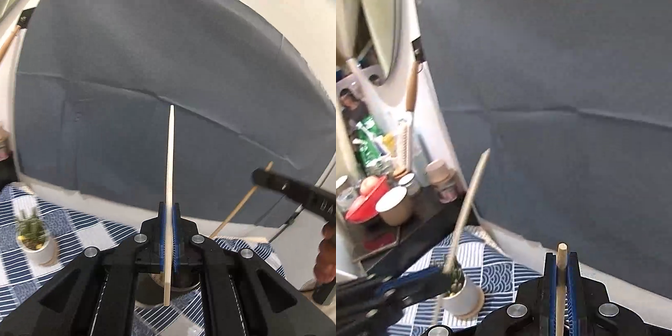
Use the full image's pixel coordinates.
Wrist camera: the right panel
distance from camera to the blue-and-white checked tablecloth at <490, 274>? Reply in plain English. It's about 20.1 in away.
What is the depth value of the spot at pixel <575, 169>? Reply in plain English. Estimated at 14.0 in.
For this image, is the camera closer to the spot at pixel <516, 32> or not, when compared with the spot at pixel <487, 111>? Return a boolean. True
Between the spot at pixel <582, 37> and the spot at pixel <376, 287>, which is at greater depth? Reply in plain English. Probably the spot at pixel <582, 37>.
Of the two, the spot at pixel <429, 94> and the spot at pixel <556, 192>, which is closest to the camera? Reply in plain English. The nearer one is the spot at pixel <556, 192>.
